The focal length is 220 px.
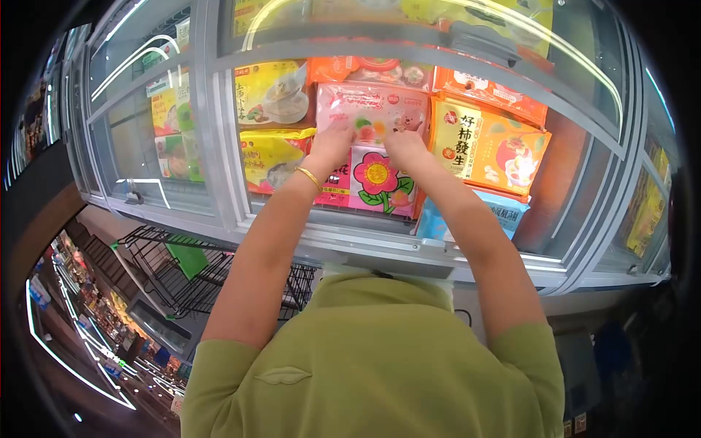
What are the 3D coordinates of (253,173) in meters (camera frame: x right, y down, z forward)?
(-0.254, -0.135, 0.556)

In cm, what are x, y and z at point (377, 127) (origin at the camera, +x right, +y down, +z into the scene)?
(6.7, -21.5, 46.6)

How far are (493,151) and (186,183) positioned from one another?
0.97 meters

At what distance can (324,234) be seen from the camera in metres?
0.36

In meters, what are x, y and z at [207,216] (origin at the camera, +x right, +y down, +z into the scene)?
(-0.271, -0.012, 0.371)

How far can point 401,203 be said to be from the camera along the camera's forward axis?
540mm

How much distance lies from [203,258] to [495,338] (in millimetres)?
1215

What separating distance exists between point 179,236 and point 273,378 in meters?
0.69

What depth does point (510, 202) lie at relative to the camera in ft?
1.27

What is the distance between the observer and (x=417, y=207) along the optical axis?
0.53 m

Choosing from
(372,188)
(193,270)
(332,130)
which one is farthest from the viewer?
(193,270)

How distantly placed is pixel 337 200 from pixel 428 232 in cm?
24.2

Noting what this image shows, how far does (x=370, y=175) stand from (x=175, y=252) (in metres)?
0.98

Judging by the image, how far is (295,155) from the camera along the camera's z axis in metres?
0.50

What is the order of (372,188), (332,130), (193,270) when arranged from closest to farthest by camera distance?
(332,130) → (372,188) → (193,270)

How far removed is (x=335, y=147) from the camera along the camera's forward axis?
388mm

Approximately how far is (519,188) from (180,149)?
1.09 m

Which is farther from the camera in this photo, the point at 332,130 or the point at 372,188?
the point at 372,188

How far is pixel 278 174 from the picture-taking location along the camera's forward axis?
554mm

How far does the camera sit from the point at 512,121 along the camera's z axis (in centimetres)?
31.9

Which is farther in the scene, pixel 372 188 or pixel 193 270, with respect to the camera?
pixel 193 270

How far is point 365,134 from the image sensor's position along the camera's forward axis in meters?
0.48
